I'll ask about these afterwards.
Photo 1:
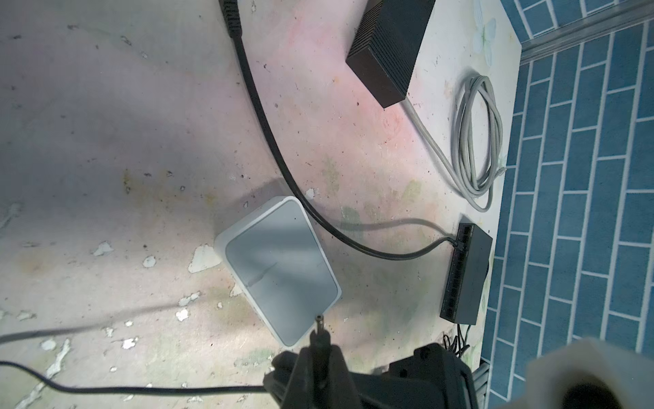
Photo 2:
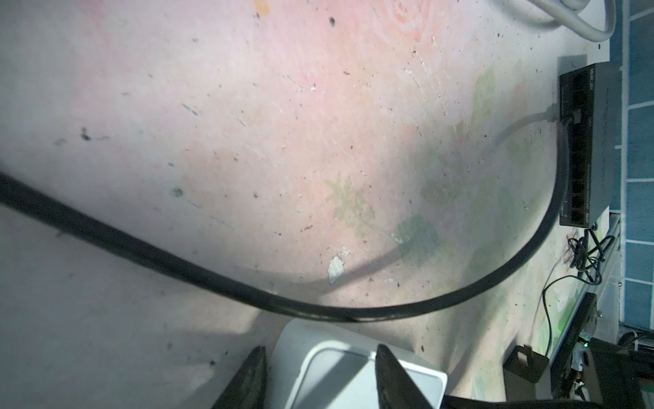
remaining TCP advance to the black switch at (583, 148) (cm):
18.8
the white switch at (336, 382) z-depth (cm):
9.3
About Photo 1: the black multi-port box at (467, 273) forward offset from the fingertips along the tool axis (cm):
24.7
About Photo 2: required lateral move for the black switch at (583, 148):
right
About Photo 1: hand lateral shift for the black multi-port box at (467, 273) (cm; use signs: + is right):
25.7
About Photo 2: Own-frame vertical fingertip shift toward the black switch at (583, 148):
up
